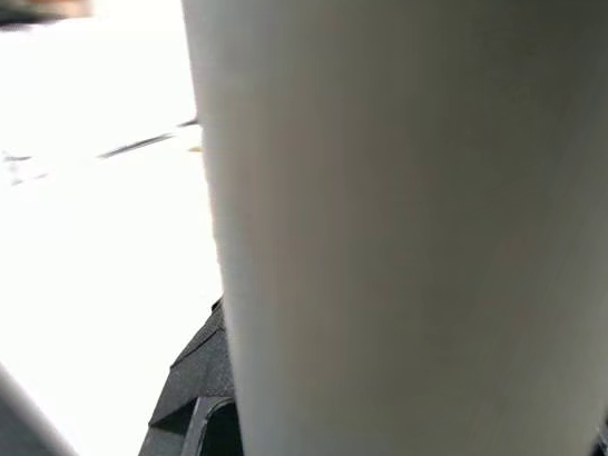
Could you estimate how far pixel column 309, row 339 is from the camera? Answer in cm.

Roughly 5.3 cm.

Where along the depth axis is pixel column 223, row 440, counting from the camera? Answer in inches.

The camera is 2.5 in from pixel column 223, row 440.

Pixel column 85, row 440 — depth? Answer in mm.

It's 222 mm away.

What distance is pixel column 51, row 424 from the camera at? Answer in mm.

Estimated at 229 mm.

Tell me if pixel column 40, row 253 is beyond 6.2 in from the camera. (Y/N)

Y

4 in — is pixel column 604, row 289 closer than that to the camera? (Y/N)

Y

